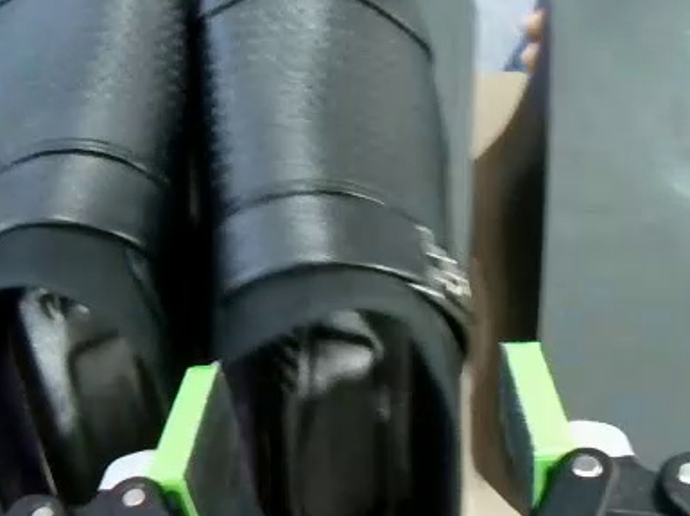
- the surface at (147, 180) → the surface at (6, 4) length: 8.9 cm
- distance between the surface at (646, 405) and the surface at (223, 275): 21.8 cm
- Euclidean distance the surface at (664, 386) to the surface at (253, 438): 21.2 cm
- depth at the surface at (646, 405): 28.2 cm
